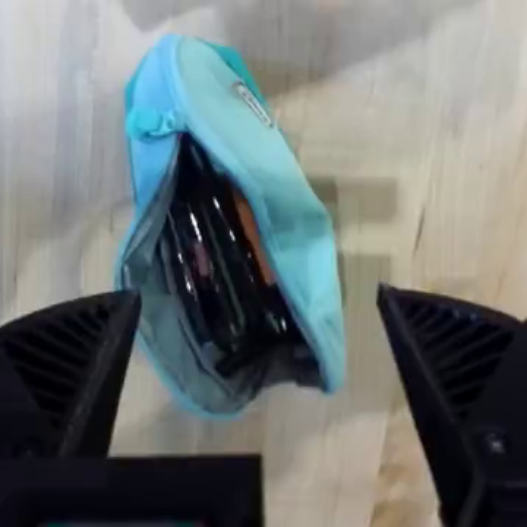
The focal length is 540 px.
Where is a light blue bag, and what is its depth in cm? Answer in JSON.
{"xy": [193, 94], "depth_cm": 26.9}
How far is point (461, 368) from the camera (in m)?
0.138
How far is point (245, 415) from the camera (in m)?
0.395
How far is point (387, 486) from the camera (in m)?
0.412
